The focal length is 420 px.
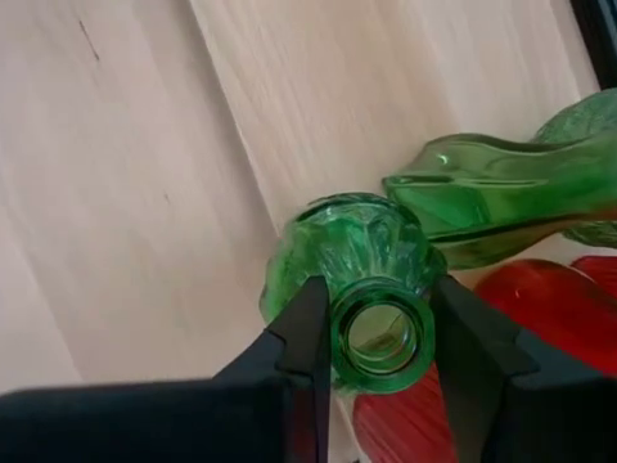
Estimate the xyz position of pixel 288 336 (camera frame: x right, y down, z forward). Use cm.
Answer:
(-0.3, 1.8, 7.3)

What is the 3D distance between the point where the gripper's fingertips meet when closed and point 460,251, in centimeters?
8.5

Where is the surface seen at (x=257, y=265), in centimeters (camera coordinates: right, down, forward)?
(-2.8, 1.9, 23.9)

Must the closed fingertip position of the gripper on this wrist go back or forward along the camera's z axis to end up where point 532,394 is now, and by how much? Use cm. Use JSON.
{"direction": "back", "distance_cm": 5.5}

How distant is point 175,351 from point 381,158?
0.490 feet

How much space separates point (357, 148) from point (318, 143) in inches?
0.81

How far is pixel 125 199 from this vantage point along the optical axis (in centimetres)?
22.6

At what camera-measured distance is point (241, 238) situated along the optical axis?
0.238 m

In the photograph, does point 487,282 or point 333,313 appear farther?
point 487,282

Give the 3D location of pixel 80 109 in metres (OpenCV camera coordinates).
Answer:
(-0.118, -0.063, 0.224)

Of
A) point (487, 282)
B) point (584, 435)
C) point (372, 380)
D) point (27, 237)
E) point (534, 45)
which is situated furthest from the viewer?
point (534, 45)

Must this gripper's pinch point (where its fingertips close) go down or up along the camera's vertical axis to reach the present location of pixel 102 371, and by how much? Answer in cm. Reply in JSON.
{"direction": "down", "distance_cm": 5.3}

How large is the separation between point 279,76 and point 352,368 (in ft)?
0.503

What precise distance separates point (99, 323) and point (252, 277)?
8.1 centimetres

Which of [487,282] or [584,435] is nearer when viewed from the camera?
[584,435]

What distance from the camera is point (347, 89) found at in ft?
0.687

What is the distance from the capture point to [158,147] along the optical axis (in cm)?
23.1

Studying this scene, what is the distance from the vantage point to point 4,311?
21.3 centimetres

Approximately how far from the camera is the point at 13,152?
0.711 feet

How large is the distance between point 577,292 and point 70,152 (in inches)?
9.89

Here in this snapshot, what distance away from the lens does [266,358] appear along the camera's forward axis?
6.5 centimetres

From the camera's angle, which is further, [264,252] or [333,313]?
[264,252]

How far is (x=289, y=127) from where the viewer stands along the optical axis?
0.202 meters

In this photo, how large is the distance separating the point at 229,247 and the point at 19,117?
0.122 m

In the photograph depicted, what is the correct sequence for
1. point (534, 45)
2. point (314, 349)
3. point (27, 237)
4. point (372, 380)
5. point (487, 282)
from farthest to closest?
1. point (534, 45)
2. point (27, 237)
3. point (487, 282)
4. point (372, 380)
5. point (314, 349)

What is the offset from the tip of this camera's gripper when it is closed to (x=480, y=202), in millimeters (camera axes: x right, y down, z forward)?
(51, -31, 56)

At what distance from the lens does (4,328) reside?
212 millimetres
